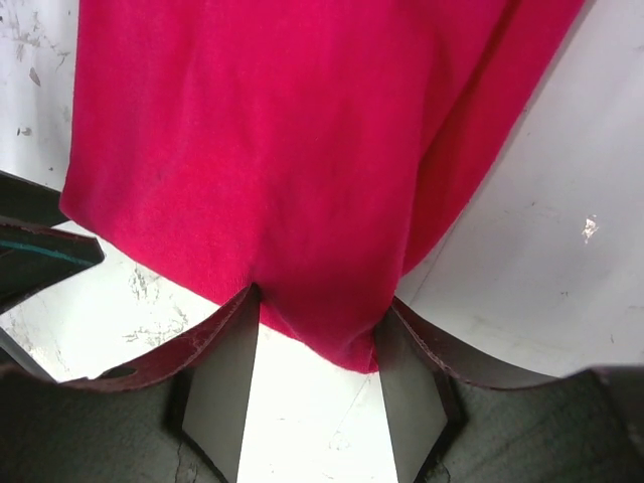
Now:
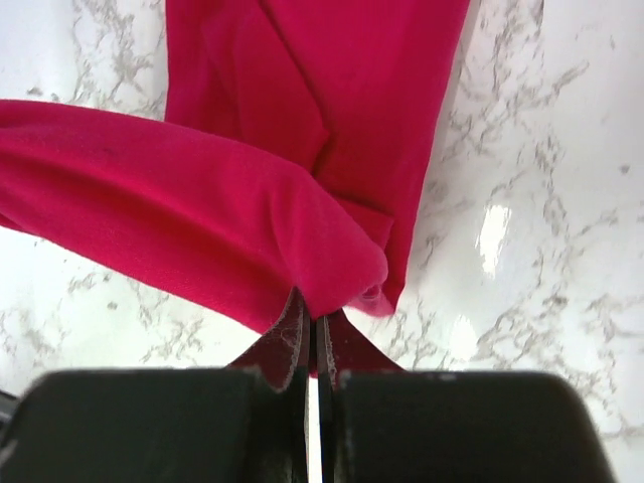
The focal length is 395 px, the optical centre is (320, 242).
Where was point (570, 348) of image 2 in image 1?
out of view
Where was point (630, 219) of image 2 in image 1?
out of view
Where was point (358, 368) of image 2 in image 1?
on the gripper
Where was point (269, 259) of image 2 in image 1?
moved
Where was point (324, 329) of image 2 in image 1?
on the gripper
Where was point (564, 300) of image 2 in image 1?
out of view
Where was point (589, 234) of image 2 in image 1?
out of view
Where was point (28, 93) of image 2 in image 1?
out of view
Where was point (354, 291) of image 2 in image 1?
moved
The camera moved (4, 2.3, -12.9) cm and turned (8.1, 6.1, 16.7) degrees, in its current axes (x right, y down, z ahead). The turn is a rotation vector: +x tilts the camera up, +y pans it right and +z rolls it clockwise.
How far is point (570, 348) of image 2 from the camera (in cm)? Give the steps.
Same point in image 1: out of view, so can't triangulate
Estimated depth: about 23.7 cm
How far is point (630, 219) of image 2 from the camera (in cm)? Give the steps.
Same point in image 1: out of view, so can't triangulate
Estimated depth: about 21.2 cm
